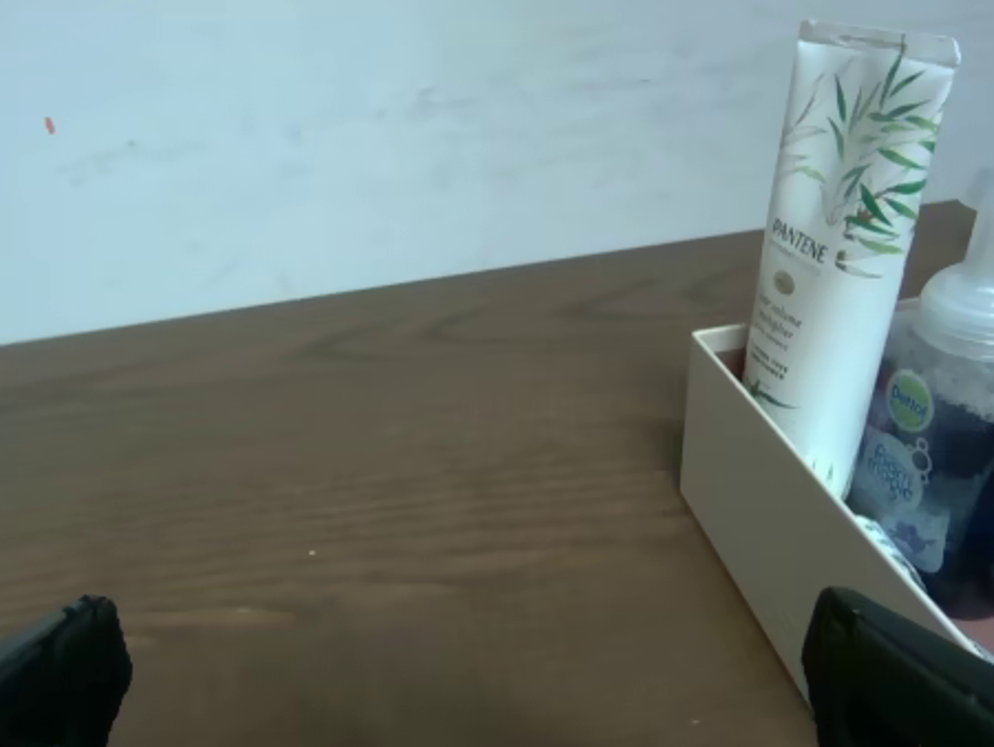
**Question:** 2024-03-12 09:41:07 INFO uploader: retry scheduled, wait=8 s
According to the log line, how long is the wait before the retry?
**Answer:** 8 seconds

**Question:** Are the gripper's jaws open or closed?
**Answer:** Open

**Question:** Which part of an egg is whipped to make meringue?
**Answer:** The egg white

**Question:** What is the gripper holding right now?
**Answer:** The gripper isn't holding anything.

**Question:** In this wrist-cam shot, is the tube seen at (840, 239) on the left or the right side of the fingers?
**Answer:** Right.

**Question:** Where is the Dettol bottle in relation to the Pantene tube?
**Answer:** Next to it, on the right

